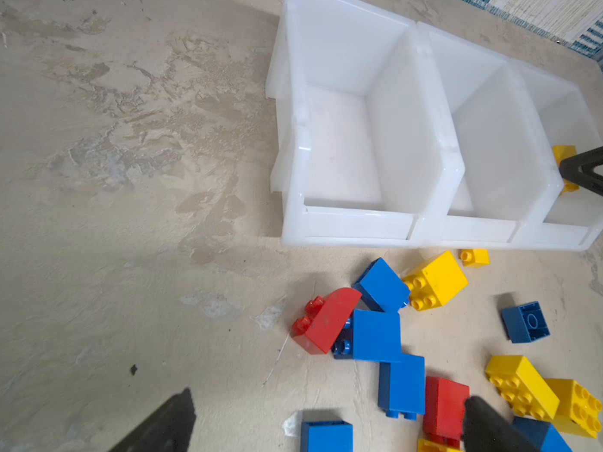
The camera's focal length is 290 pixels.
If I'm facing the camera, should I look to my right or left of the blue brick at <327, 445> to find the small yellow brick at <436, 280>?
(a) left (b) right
a
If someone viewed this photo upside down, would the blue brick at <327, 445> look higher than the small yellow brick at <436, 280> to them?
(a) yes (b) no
a
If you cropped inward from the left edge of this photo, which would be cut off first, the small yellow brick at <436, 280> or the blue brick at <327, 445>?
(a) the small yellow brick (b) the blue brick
b
